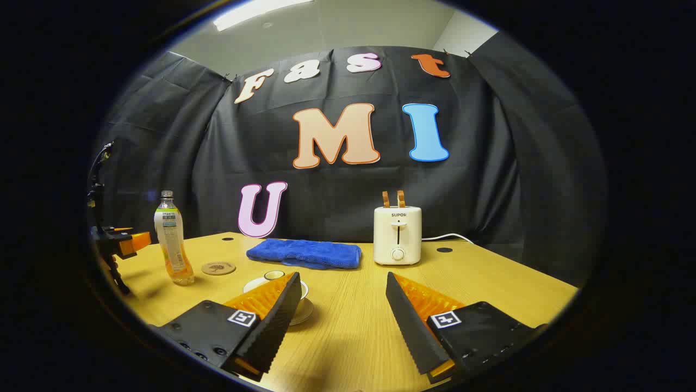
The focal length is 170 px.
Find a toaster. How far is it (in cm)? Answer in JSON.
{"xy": [397, 235], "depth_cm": 43.5}
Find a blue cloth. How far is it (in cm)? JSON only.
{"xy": [304, 253], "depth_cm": 46.6}
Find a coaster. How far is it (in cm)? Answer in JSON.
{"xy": [218, 268], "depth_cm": 33.7}
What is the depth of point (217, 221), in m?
0.834
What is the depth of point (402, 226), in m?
0.432
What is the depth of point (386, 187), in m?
0.718
